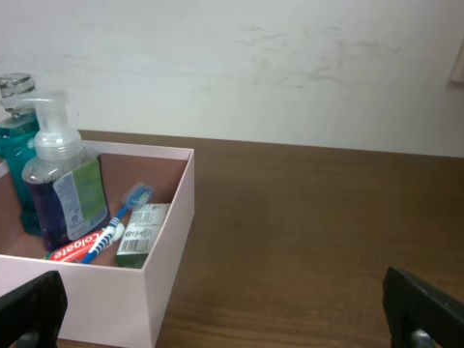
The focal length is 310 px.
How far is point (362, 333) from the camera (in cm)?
27.1
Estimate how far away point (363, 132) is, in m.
0.60
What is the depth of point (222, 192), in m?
0.46
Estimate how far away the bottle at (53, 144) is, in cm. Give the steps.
Actual size ≈ 15.4 cm
Opposite edges: (36, 92), (83, 235)
Apparent size = √((83 − 36)² + (235 − 92)²) = 151 px
Distance from the camera = focal length × actual size / apparent size = 310 × 15.4 / 151 = 31.6 cm
